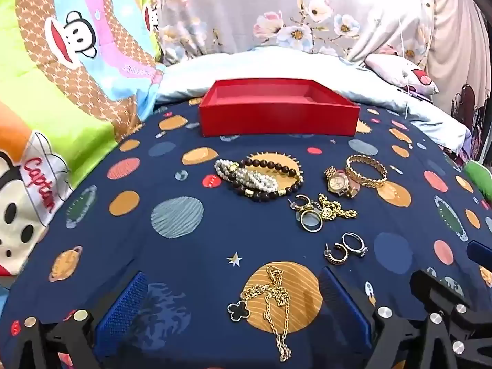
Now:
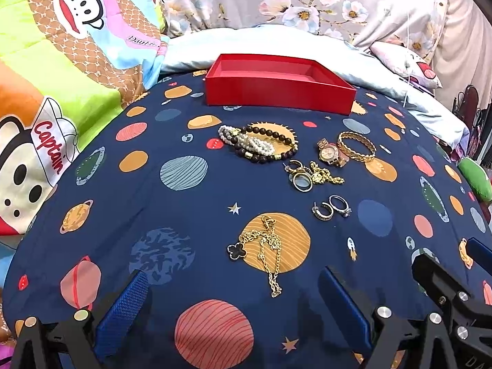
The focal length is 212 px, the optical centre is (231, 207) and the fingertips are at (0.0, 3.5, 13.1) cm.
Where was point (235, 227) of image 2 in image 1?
[236, 281]
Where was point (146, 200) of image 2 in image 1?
[137, 249]
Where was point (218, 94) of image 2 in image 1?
[214, 124]
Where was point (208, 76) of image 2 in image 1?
[202, 105]
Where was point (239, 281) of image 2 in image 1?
[243, 344]
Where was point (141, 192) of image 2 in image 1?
[132, 240]
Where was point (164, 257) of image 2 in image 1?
[157, 318]
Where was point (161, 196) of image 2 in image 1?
[153, 244]
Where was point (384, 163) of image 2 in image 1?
[397, 186]
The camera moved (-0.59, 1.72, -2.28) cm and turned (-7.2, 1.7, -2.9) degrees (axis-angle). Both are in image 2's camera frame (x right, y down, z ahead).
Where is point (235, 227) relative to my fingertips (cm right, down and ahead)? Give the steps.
In image 1: (236, 281)
Lens distortion: too large to triangulate
Estimated depth: about 16.6 cm
Right of the camera = (x - centre x) * depth / focal length = (235 - 231) * 16.6 / 212 = 0.3 cm
Down from the camera = (y - centre y) * depth / focal length = (227 - 207) * 16.6 / 212 = 1.6 cm
From the fingertips = (right, down, depth) - fingertips = (0.3, 1.6, 16.6) - (0.0, 3.5, 13.1) = (0.3, -1.9, 3.5) cm
Is that point where the fingertips would close? no
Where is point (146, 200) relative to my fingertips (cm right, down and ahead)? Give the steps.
In image 1: (137, 249)
Lens distortion: too large to triangulate
Estimated depth: about 18.4 cm
Right of the camera: about -7.8 cm
Down from the camera: about -0.7 cm
From the fingertips = (right, down, depth) - fingertips = (-7.8, -0.7, 18.4) - (0.0, 3.5, 13.1) = (-7.8, -4.2, 5.3) cm
Is that point where the fingertips would close? no
